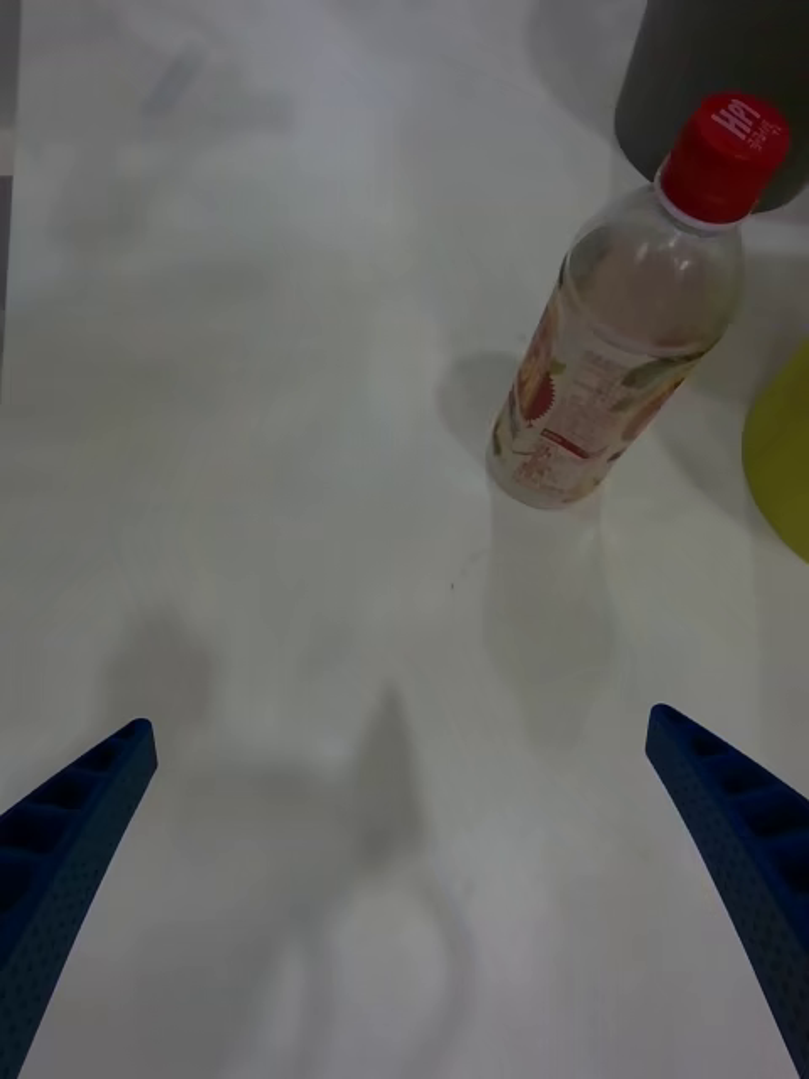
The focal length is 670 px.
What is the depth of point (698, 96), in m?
0.419
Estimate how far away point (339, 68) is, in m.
0.490
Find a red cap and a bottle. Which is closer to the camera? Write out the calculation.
Red cap: at (725, 155), depth ≈ 19.1 cm
Bottle: at (644, 290), depth ≈ 22.9 cm
Compare the depths: 19.1 < 22.9
Closer: red cap
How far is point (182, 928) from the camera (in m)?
0.281
